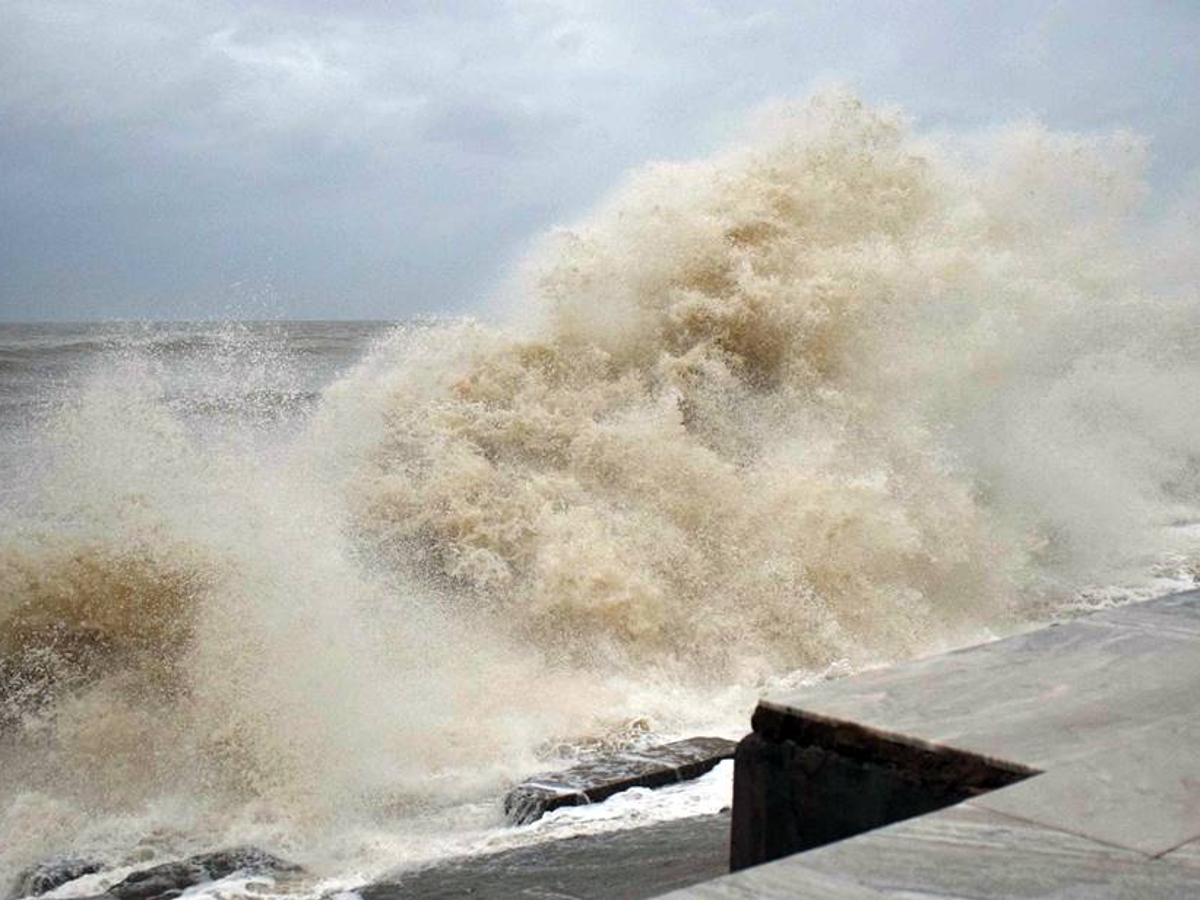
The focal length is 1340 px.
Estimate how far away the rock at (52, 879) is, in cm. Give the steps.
Opposite edges: (14, 892), (92, 860)
Actual size ≈ 25.2 cm
Size in the image = sqrt((92 - 14)^2 + (892 - 860)^2) = 84 px
Distance = focal length * actual size / size in the image = 1340 * 25.2 / 84 = 402.0 cm
